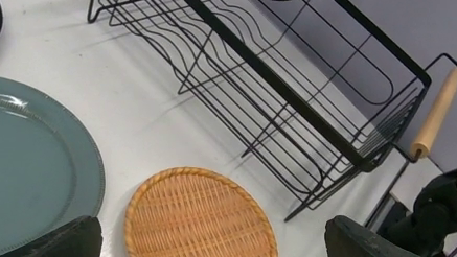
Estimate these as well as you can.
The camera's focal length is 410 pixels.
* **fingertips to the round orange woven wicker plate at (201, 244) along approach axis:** 5 in
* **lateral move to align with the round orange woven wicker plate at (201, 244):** Left by 1 in
